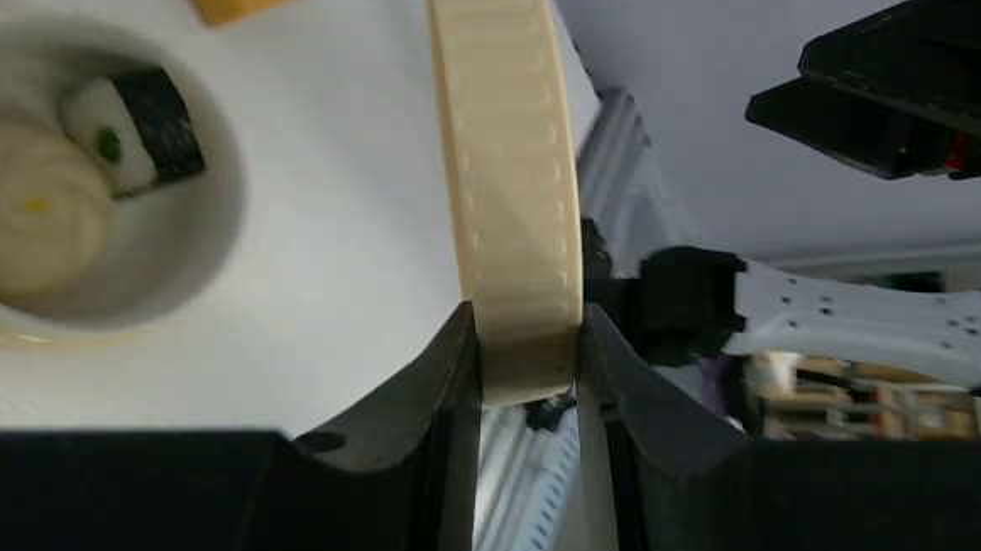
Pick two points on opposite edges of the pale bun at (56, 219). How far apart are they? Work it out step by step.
True span ≈ 5.3 cm
Opposite edges: (56, 132), (56, 289)
Span in pixels = 289 − 132 = 157 px
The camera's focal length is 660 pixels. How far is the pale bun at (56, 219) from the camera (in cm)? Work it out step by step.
Depth = focal length × true span ÷ span in pixels = 660 × 5.3 ÷ 157 = 22.3 cm
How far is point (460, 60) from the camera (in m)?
0.114
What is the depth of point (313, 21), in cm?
37.5
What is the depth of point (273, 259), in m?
0.334
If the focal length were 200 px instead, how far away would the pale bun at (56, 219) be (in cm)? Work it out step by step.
Depth = focal length × true span ÷ span in pixels = 200 × 5.3 ÷ 157 = 6.8 cm
